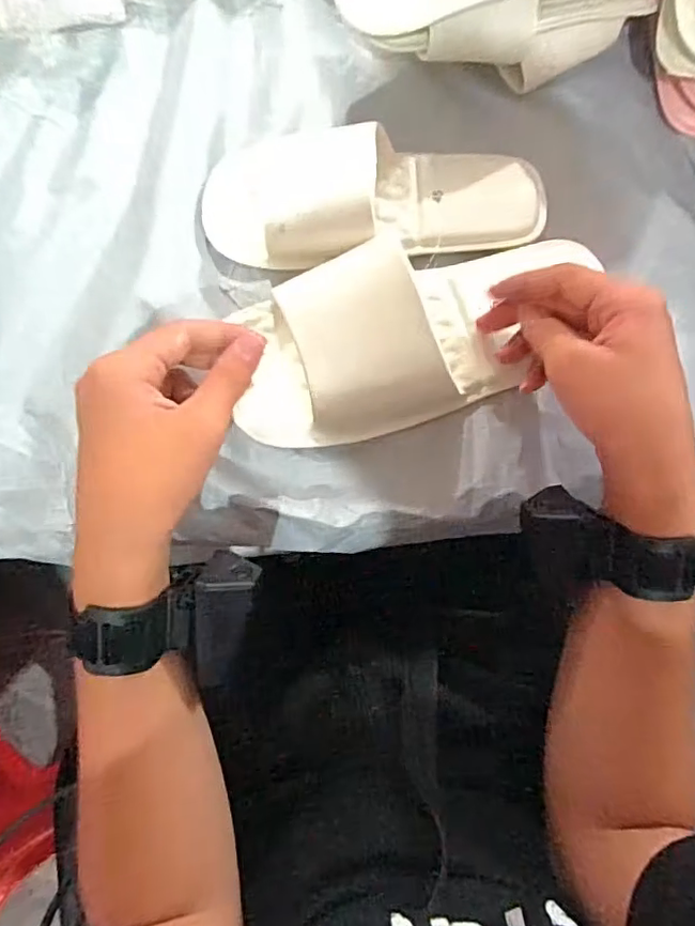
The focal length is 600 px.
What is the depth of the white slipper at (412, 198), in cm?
41.2
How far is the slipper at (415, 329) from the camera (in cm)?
38.0
